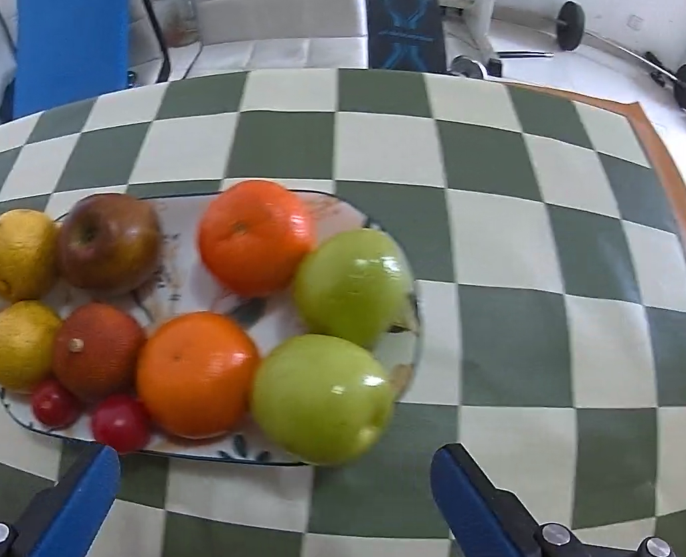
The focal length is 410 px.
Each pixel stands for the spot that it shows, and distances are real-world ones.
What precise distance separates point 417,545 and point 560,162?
0.298 m

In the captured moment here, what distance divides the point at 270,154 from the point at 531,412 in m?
0.244

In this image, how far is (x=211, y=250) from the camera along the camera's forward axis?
0.651 ft

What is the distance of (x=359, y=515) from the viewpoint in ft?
0.611

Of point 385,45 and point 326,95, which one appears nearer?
point 326,95

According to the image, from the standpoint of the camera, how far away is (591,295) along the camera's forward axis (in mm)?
247

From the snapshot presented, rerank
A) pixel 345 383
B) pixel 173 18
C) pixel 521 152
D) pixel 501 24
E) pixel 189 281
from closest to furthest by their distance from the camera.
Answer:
pixel 345 383, pixel 189 281, pixel 521 152, pixel 173 18, pixel 501 24

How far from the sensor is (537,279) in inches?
9.86

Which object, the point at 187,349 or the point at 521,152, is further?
the point at 521,152

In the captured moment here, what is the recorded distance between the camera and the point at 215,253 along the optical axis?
0.647 ft

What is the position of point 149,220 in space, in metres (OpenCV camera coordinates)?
(-0.105, -0.034, 0.208)

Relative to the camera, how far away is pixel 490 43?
1521 millimetres

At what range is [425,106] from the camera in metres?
0.318

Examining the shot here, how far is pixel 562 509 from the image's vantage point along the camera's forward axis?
0.613 feet

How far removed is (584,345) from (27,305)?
336mm

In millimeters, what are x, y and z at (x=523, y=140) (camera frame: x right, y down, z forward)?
(152, -116, 307)

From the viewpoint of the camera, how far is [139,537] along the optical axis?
0.172 metres

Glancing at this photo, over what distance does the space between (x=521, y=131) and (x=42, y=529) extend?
1.243 ft

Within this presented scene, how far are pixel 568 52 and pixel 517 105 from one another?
1977 millimetres

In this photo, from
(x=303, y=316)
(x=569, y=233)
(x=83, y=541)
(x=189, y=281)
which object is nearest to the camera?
(x=83, y=541)

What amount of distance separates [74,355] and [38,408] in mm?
47

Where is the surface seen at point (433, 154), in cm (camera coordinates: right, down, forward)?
(6.9, -9.3, 29.3)
